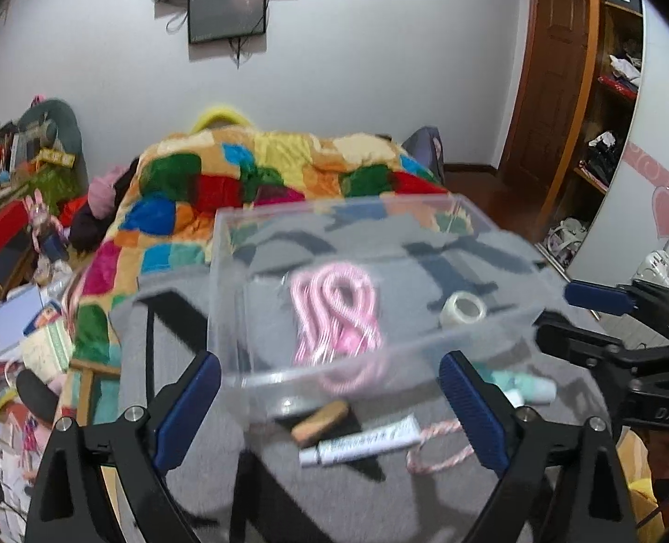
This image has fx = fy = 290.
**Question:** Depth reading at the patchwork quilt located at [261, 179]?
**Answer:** Roughly 703 millimeters.

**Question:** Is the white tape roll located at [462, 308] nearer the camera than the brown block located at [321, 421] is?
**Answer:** No.

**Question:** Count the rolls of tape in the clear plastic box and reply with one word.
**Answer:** One

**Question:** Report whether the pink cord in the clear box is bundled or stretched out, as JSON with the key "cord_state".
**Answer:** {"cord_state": "bundled"}

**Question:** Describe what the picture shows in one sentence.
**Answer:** Dark gripper jaws with blue pads reach toward a clear plastic box holding a bundled pink cord and a pale roll, set on a grey and black cloth with a few small items in front, in a cluttered bedroom with a colourful patchwork cover.

